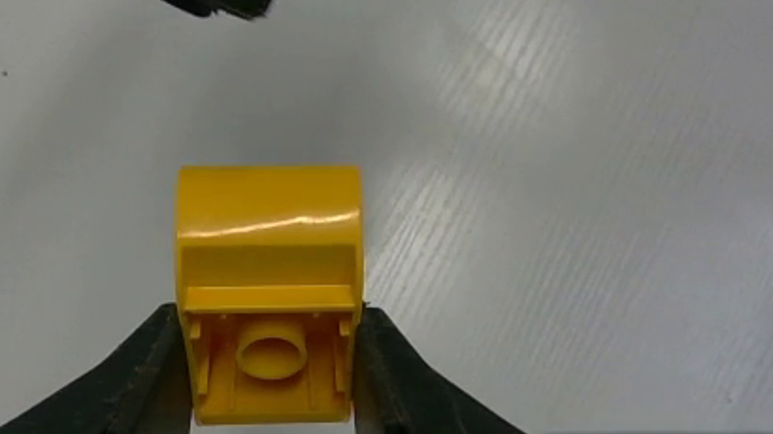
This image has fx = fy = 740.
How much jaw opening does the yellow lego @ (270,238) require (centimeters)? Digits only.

3.1

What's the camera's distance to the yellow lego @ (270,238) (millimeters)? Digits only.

121

